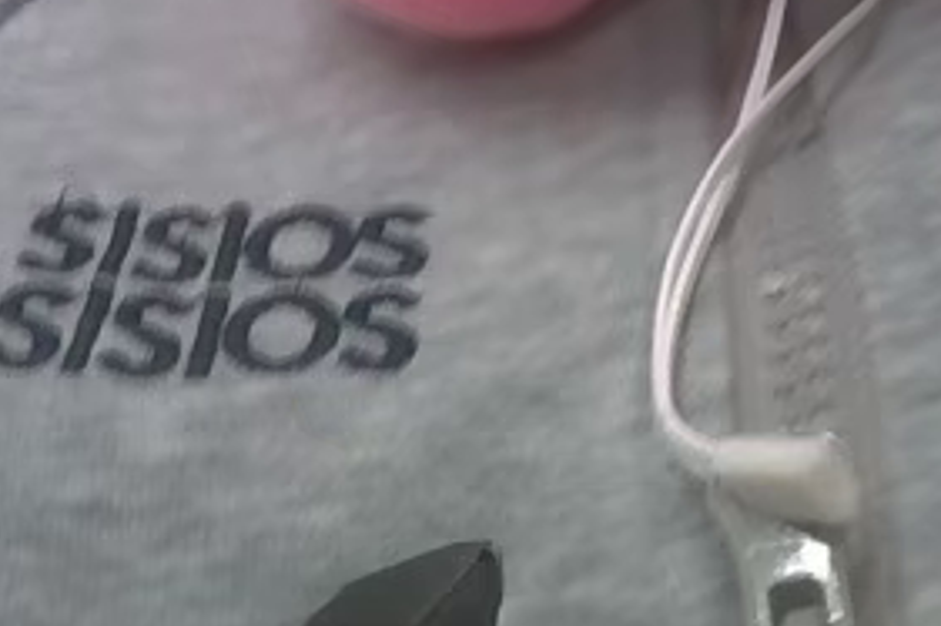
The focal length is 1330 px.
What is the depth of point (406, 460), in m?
0.114
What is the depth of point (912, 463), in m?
0.110
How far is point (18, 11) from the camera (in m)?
0.146
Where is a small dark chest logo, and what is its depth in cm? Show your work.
Position in the image: (172, 292)
Endpoints: (10, 284), (421, 297)
Span in the image = √((421 - 10)² + (297 - 284)²) = 411 px
Real span ≈ 3.8 cm
Distance = focal length · real span / span in the image = 1330 · 3.8 / 411 = 12.3 cm
